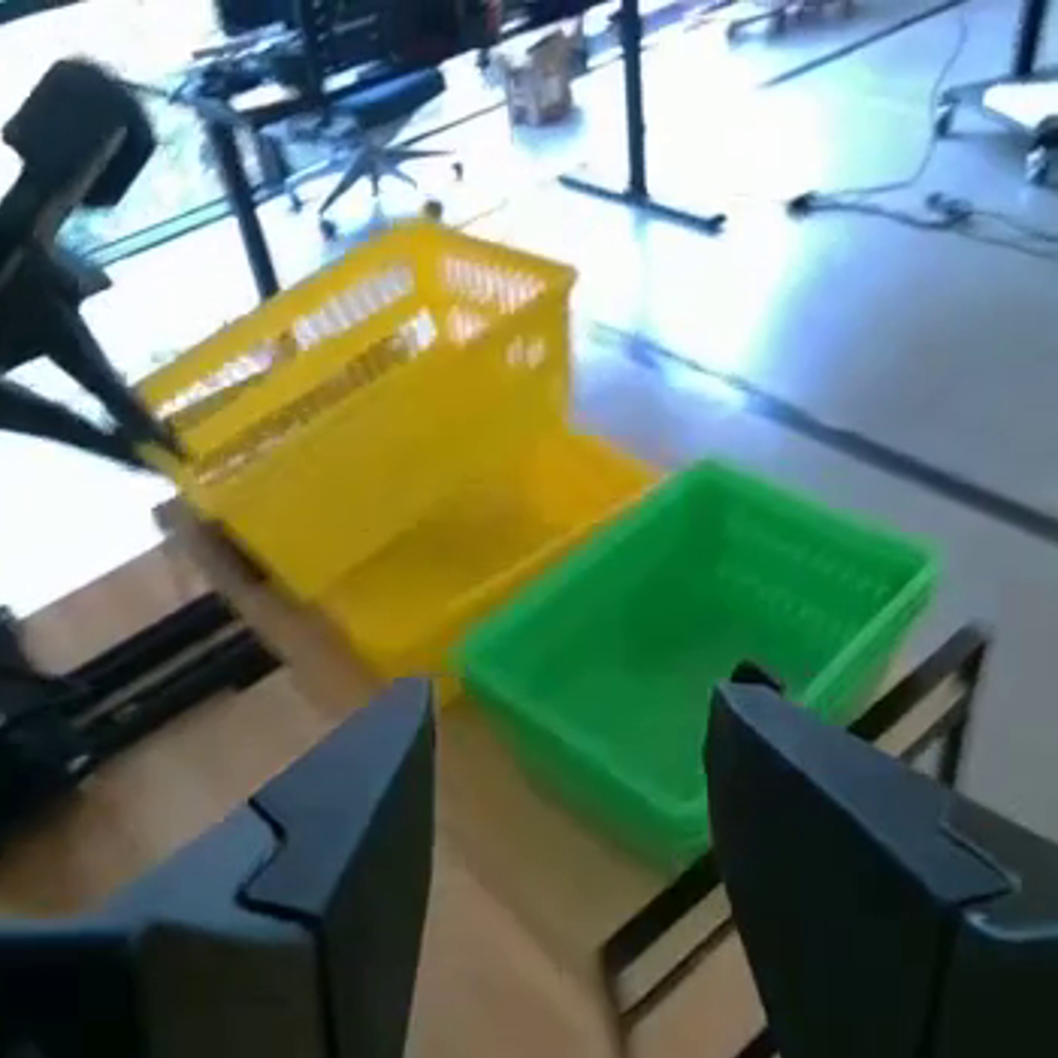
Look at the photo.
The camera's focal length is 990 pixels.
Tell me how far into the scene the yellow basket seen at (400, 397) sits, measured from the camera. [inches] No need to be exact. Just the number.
18
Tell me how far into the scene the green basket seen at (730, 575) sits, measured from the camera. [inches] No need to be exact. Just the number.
17
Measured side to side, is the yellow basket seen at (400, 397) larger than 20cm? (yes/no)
no
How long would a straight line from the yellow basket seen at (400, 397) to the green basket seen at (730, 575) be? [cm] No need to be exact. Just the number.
17
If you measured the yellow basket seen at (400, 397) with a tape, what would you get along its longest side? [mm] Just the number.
200
